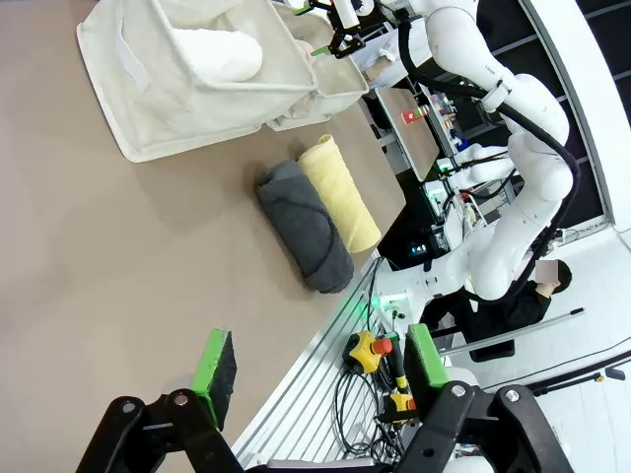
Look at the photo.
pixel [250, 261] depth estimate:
0.471 metres
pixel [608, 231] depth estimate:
3.123 metres
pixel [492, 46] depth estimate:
3.399 metres
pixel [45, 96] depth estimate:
0.279 metres
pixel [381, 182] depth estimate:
0.997 metres
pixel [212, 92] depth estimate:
0.313 metres
